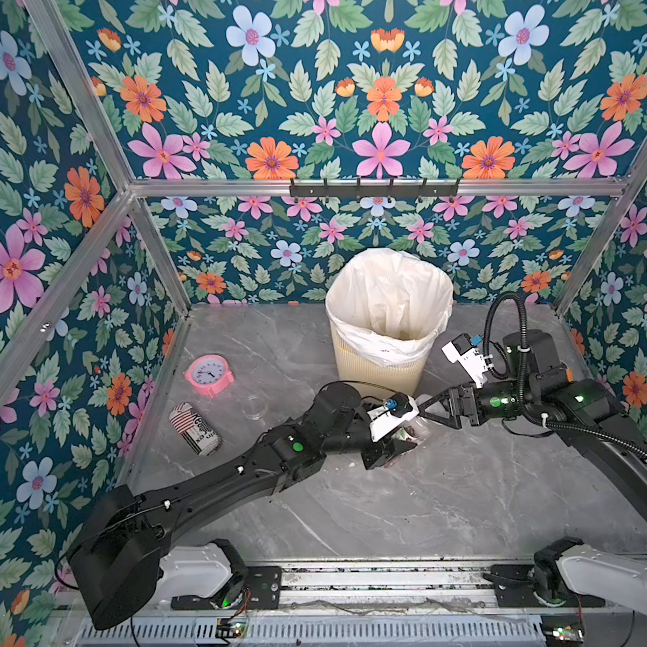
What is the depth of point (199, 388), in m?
1.014
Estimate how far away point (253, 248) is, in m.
1.101
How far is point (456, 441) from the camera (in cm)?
94.8
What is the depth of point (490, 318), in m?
0.624
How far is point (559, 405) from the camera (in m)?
0.505
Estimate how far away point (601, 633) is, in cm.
70.5
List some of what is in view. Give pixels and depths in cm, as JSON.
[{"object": "white plastic bin liner", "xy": [383, 306], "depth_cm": 97.2}, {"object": "pink alarm clock", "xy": [208, 374], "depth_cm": 103.2}, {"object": "black hook rail", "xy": [324, 190], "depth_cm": 93.7}, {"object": "striped flag pattern can", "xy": [190, 422], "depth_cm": 93.6}]
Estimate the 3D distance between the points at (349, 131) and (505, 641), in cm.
104.2
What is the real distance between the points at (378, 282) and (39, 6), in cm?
79.5
